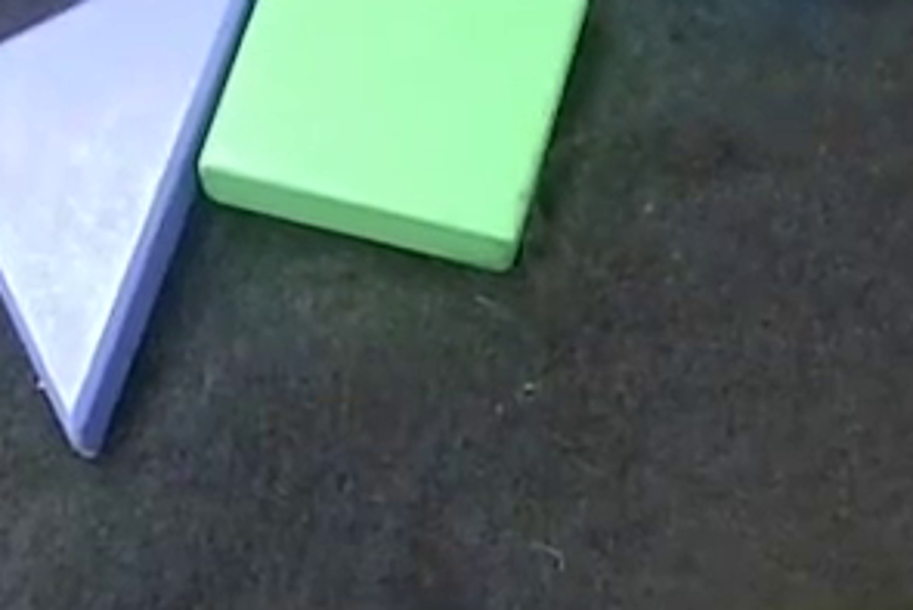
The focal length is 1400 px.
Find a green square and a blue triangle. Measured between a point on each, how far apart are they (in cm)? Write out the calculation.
Green square: pixel (394, 85), depth ~ 15.9 cm
Blue triangle: pixel (63, 131), depth ~ 16.3 cm
Difference across the image ~ 3.8 cm
Depth difference = 16.3 - 15.9 = 0.4 cm
Distance = sqrt(difference across the image**2 + depth difference**2) = sqrt(3.8**2 + 0.4**2) = 3.8 cm
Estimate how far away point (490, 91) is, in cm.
15.8
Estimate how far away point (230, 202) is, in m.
0.164
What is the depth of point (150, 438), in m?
0.162
